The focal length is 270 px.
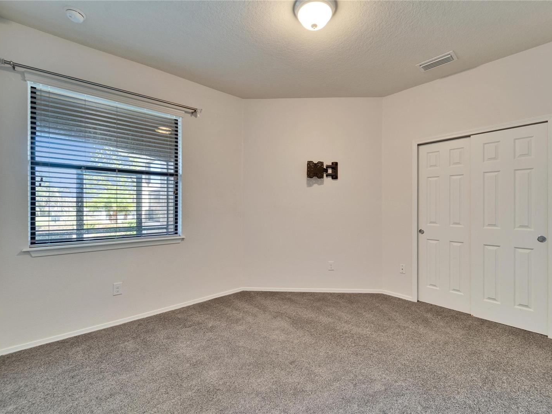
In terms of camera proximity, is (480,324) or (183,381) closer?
(183,381)

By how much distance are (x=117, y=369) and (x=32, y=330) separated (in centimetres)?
96

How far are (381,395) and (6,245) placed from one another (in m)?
2.95

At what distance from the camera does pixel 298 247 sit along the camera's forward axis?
3739 millimetres

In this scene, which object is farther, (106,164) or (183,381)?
(106,164)

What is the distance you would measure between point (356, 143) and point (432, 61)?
1242 millimetres

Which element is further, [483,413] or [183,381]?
[183,381]

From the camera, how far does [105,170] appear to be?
2.69 meters

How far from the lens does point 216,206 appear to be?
3551 mm

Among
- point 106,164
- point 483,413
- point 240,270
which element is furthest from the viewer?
point 240,270

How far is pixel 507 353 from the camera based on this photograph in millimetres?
2054

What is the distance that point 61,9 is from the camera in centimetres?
211

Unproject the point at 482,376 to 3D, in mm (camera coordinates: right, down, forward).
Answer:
(1414, 1157, 1782)

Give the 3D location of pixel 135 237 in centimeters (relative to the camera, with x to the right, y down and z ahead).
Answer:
(-145, 32, 289)

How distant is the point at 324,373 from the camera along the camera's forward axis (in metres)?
1.86

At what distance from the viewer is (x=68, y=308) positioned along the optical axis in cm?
249

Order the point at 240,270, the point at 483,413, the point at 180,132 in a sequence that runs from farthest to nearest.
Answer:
1. the point at 240,270
2. the point at 180,132
3. the point at 483,413

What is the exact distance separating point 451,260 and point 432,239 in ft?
1.02

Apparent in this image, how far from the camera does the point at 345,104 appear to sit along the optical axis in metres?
3.63

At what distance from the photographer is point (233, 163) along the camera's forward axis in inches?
147

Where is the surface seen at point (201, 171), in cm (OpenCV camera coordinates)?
(-91, -44, 339)

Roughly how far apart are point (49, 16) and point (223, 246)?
8.82 feet

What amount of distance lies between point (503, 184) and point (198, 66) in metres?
3.36
